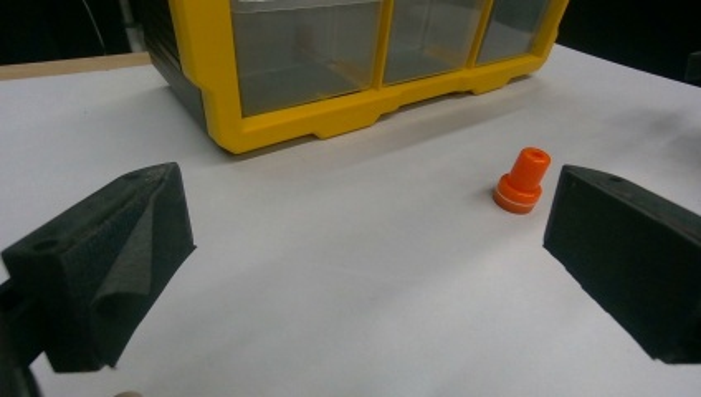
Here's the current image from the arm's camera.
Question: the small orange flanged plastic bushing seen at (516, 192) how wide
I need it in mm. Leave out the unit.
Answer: 22

